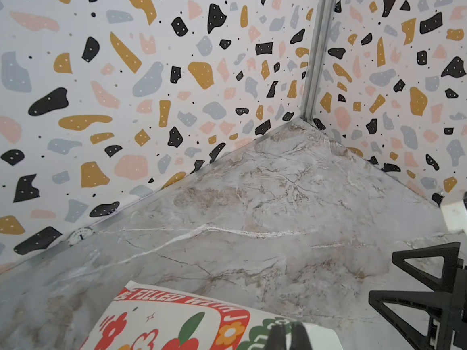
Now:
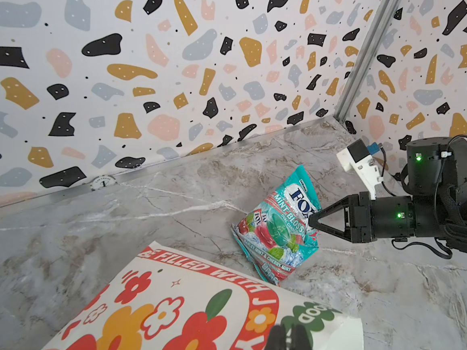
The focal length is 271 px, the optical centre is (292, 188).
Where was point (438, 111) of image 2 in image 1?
[396, 89]
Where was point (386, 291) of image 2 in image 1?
[379, 273]
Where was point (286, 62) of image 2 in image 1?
[240, 77]
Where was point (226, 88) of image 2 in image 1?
[186, 115]
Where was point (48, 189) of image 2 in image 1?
[25, 255]
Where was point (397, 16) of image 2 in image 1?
[337, 9]
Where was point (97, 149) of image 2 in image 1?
[67, 204]
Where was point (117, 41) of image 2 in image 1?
[63, 95]
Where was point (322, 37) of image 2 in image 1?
[270, 45]
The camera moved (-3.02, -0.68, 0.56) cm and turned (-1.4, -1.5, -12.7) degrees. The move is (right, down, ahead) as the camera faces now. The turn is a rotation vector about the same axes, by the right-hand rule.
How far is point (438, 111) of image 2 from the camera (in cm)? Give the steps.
Same point in image 1: (396, 89)
Lens distortion: small, but non-square pixels can throw off triangulation
Estimated depth ≈ 62.5 cm
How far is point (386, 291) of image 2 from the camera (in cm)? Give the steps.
Same point in image 1: (379, 273)
Lens distortion: small, but non-square pixels can throw off triangulation
Estimated depth ≈ 48.5 cm
